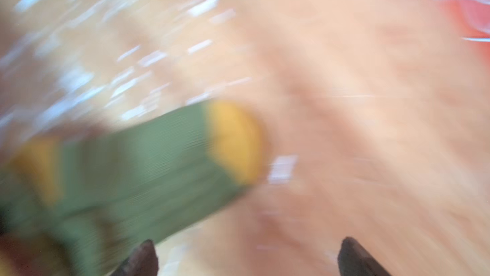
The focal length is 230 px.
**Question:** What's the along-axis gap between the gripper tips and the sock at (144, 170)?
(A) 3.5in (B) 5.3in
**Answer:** (A)

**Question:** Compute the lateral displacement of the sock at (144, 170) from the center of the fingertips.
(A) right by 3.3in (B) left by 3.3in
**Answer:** (B)

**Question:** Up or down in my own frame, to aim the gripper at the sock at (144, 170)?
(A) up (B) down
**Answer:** (B)

